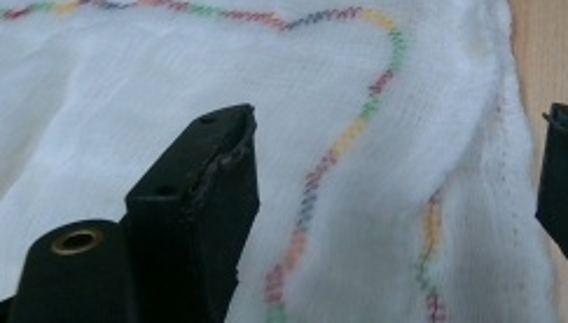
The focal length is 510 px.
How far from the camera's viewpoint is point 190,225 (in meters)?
0.07

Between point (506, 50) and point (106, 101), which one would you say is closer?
point (506, 50)

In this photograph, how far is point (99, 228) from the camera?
7.7 centimetres

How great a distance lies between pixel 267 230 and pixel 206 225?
0.207ft

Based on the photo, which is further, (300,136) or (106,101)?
(106,101)

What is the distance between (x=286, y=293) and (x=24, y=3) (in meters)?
0.15

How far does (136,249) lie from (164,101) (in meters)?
0.10

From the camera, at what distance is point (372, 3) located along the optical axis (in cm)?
16.7

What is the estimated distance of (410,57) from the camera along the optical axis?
0.496 feet

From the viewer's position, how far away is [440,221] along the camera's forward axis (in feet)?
0.44

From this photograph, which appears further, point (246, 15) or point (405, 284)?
point (246, 15)

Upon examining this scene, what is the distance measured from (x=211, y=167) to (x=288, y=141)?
68mm

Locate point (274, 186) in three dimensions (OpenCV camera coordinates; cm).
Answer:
(-0.2, 0.7, 14.7)

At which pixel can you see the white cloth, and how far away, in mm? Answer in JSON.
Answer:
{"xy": [218, 59], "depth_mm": 171}

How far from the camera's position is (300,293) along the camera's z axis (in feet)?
0.44

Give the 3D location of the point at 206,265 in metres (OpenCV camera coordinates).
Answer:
(-0.011, 0.016, 0.080)

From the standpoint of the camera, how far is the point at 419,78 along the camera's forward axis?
14.7cm

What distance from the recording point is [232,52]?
0.17 m
